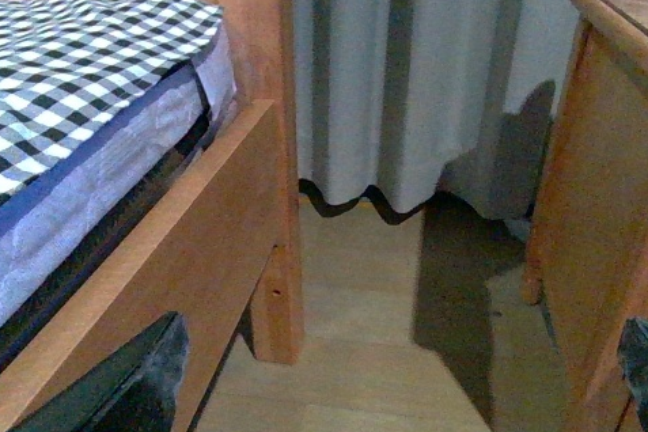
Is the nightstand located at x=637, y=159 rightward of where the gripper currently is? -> yep
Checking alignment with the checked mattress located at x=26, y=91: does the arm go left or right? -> left
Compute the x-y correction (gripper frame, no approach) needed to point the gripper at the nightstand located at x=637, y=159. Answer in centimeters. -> 22.8 cm right, then 11.0 cm down
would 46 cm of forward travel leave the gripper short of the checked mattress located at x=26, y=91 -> nope
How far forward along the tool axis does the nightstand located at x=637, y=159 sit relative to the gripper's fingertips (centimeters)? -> ~33.5 cm
